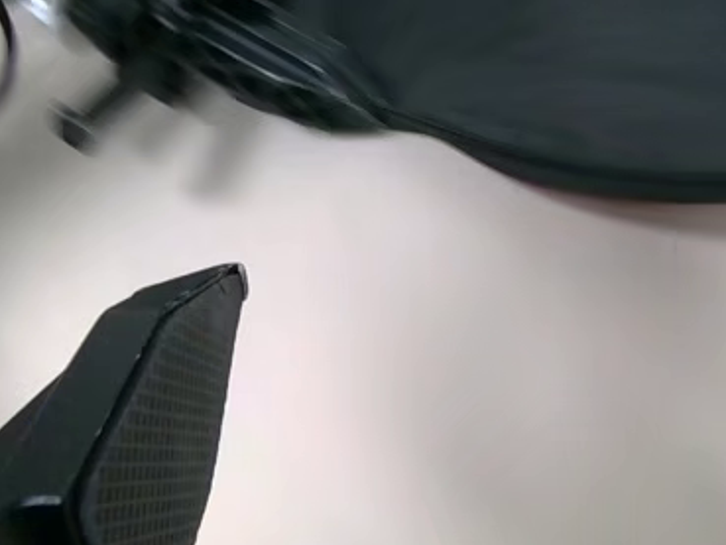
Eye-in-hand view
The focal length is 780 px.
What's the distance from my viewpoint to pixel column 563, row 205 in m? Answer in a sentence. The distance from the camera to pixel column 563, row 205 is 0.237 m.
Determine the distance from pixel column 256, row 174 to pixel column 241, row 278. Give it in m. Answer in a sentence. The actual distance between pixel column 256, row 174 and pixel column 241, row 278 is close to 0.185 m.
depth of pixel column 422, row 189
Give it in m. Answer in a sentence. Pixel column 422, row 189 appears at a camera distance of 0.259 m.
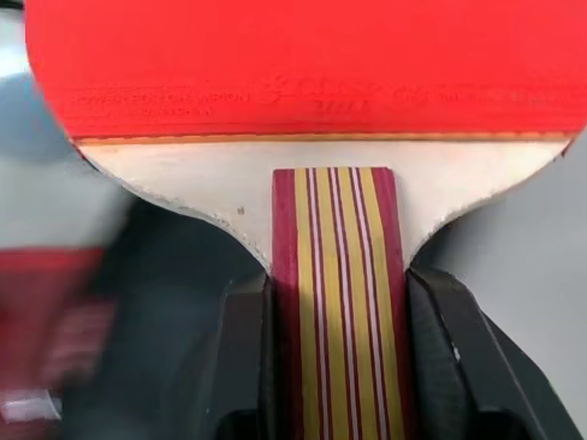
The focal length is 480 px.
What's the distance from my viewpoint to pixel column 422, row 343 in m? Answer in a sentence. The distance from the camera to pixel column 422, row 343 is 0.075 m.
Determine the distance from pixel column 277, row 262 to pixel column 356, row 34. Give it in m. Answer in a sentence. The actual distance between pixel column 277, row 262 and pixel column 356, row 34 is close to 0.059 m.
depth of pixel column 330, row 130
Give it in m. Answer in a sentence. Pixel column 330, row 130 appears at a camera distance of 0.105 m.
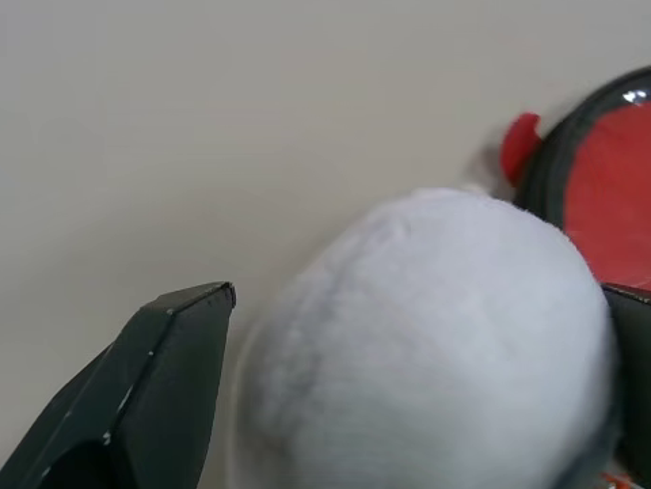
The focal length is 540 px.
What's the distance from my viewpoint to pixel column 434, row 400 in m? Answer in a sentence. The distance from the camera to pixel column 434, row 400 is 0.073 m.
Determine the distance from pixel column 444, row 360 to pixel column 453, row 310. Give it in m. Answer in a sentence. The actual distance between pixel column 444, row 360 and pixel column 453, row 310 is close to 0.008 m.
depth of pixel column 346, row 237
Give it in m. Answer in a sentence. Pixel column 346, row 237 appears at a camera distance of 0.099 m.
